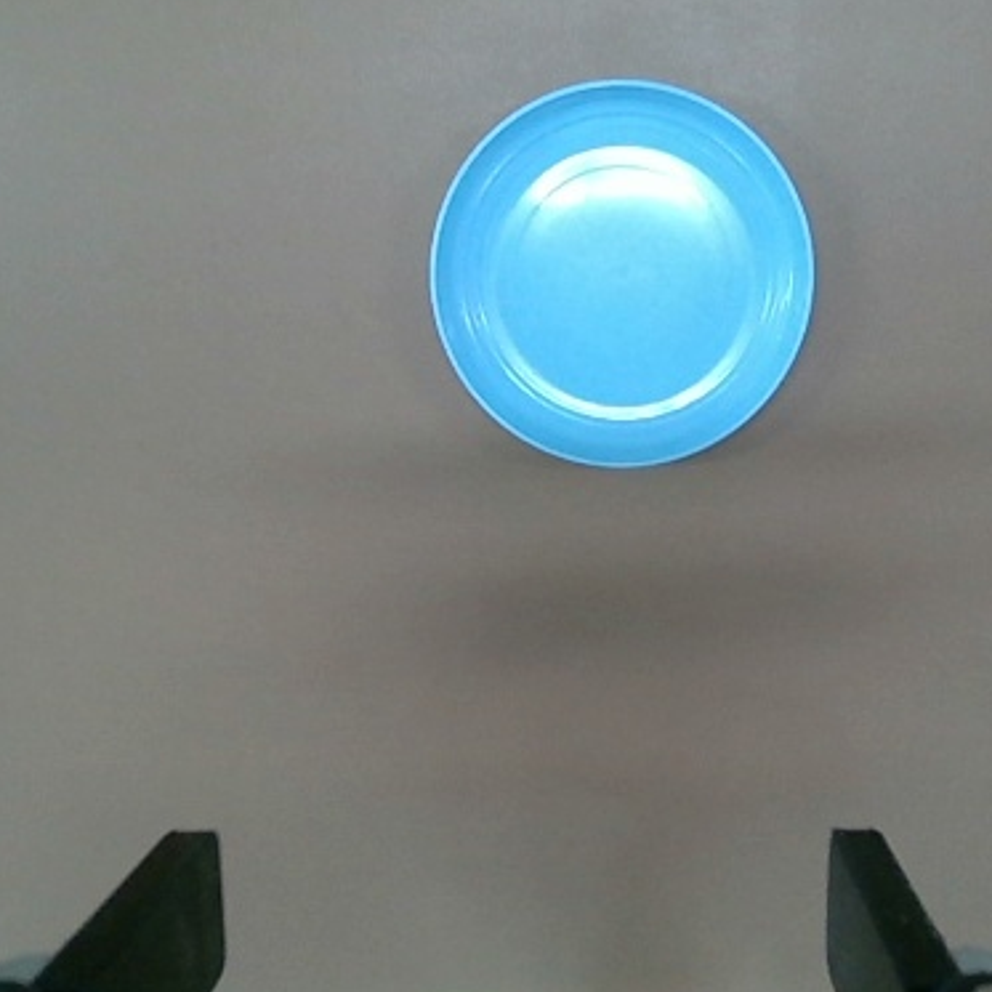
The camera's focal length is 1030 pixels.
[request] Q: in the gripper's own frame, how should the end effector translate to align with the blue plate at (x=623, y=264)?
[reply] 2.6 cm to the right, then 13.3 cm up
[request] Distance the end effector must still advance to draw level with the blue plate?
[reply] 39.3 cm
